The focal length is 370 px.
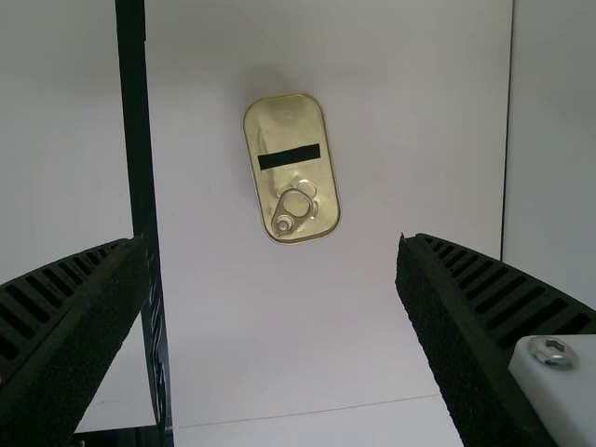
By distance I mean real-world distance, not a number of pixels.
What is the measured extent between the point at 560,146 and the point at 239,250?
260 millimetres

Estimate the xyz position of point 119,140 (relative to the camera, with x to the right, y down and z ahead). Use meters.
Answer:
(-0.135, -0.063, 0.275)

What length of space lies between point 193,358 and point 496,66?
360mm

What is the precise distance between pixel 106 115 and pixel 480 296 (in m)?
0.282

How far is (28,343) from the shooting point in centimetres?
6.9

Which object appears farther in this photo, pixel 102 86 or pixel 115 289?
pixel 102 86

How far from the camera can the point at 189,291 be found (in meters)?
0.296

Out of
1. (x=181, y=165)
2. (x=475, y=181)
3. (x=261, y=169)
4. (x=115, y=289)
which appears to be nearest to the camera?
(x=115, y=289)

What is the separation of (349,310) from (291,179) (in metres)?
0.135

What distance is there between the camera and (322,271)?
311 millimetres

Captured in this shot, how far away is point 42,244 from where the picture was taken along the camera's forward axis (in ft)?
0.903

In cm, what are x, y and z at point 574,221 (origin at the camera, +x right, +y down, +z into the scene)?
(20.1, -0.1, 26.5)

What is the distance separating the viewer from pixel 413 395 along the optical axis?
0.339 meters

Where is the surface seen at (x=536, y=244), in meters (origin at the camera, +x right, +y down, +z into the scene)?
(0.196, 0.018, 0.298)

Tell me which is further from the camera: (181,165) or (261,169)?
(181,165)

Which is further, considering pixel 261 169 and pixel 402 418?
pixel 402 418

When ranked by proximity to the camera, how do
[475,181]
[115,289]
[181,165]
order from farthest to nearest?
[475,181] > [181,165] > [115,289]

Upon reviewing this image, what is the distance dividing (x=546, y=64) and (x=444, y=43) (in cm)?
7.9

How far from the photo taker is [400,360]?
333 mm

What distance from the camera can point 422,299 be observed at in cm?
9.6

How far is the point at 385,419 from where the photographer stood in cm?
33.8

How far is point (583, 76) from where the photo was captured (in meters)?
0.254

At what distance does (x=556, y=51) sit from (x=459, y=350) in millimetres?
302
